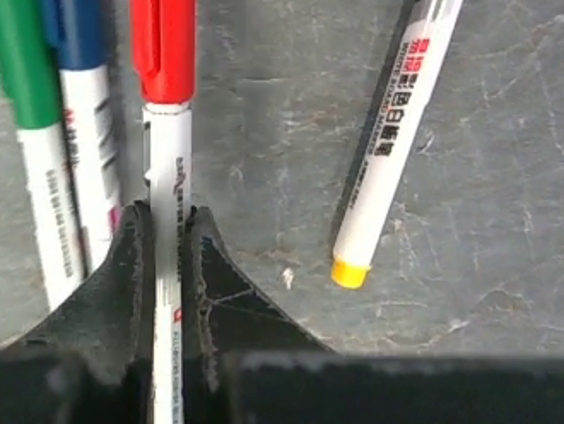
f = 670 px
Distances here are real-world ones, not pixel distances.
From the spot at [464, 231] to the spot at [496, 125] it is thirty-one millimetres.
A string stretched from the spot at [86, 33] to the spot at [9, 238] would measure sixty-four millimetres.
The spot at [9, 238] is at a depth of one hundred seventy-three millimetres.
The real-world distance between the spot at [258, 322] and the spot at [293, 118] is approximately ninety-one millimetres.
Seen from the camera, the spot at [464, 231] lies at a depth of one hundred ninety-three millimetres.
